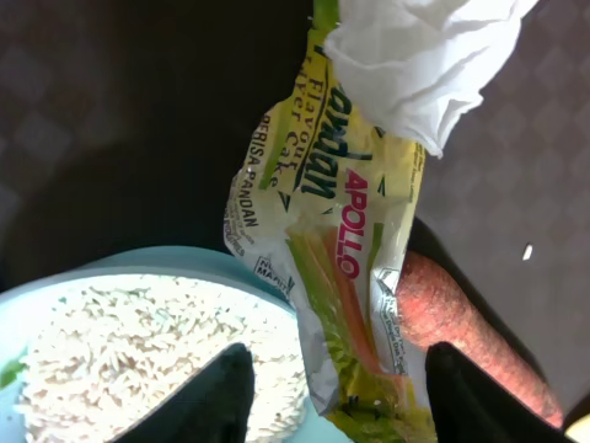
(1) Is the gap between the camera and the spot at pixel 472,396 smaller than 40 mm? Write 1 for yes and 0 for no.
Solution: 0
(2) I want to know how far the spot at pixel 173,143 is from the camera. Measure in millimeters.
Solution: 126 mm or so.
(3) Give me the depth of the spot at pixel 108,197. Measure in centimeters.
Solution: Somewhere near 12.9 cm.
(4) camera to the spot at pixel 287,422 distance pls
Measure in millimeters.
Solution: About 146 mm from the camera.
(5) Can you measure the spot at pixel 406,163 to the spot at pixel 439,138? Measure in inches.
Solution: roughly 0.8 in
